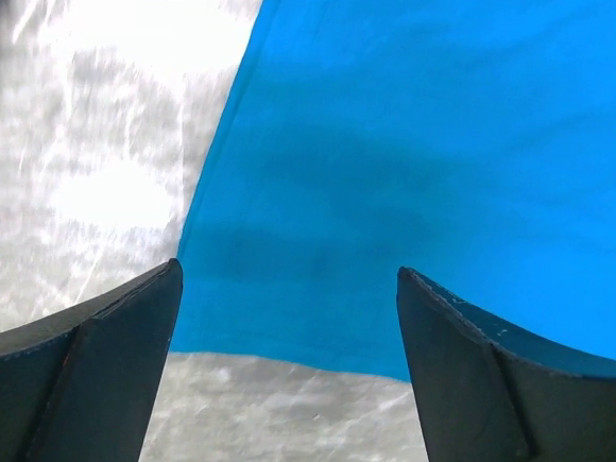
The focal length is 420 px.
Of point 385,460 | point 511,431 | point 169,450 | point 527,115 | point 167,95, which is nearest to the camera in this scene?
point 511,431

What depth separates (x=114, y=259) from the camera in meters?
0.197

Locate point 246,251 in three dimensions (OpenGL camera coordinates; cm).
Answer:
(-3.0, -1.0, -20.5)

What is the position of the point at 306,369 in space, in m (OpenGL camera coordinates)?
(-0.001, -0.076, -0.231)

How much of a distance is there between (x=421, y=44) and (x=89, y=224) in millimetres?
174

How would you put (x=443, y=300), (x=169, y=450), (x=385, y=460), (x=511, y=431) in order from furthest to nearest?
(x=385, y=460) > (x=169, y=450) > (x=443, y=300) > (x=511, y=431)

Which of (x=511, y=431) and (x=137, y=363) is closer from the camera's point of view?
(x=511, y=431)

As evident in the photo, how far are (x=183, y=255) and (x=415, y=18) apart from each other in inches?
6.08

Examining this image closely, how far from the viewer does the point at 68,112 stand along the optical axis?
6.93 inches

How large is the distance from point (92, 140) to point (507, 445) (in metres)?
0.186

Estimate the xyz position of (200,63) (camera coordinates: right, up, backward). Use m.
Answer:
(-0.047, 0.073, -0.179)

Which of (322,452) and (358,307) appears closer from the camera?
(358,307)

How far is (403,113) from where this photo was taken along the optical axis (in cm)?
19.7

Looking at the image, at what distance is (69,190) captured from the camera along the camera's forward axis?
18.5cm

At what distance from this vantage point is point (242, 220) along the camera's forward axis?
0.658ft

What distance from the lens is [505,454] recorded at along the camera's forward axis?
0.234ft

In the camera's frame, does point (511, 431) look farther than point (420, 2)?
No

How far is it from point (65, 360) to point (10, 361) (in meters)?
0.015

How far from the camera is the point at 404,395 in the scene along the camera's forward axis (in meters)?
0.247

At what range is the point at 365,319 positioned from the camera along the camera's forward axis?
0.227 metres

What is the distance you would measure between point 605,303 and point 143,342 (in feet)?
0.858

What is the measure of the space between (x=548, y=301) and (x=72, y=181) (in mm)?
261

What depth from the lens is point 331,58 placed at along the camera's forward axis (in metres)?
0.186
